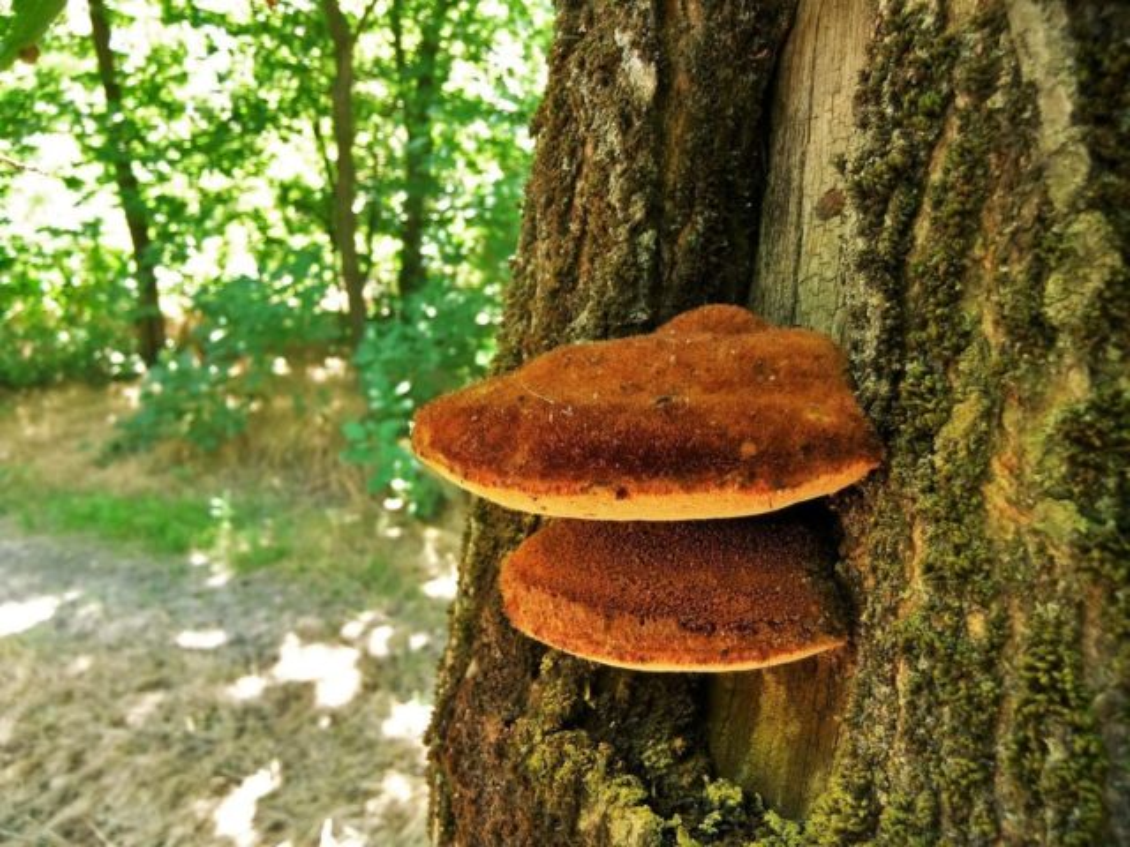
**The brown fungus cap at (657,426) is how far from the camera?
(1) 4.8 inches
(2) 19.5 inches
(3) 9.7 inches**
2

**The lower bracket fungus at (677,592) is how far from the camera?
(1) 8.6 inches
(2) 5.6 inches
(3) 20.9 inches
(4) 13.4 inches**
3

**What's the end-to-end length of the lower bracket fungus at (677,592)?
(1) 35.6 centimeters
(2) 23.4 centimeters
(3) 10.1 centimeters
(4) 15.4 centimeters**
4

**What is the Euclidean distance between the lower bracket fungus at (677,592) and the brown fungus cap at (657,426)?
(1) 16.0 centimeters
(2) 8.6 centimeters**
2

